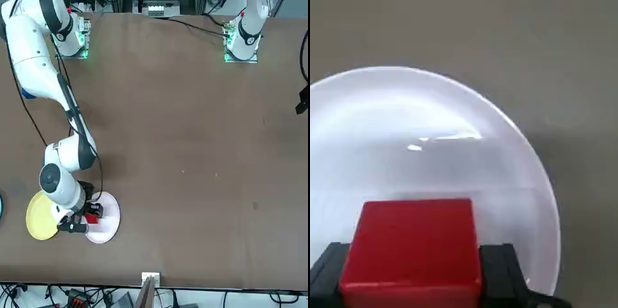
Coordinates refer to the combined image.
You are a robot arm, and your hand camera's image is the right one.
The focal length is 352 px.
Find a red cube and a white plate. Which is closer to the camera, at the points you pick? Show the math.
Red cube: at (413, 258), depth ~ 12.3 cm
White plate: at (332, 154), depth ~ 20.3 cm
Comparison: 12.3 < 20.3
Closer: red cube
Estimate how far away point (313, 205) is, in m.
0.204
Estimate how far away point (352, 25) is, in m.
0.207
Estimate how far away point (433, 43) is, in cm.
20.3
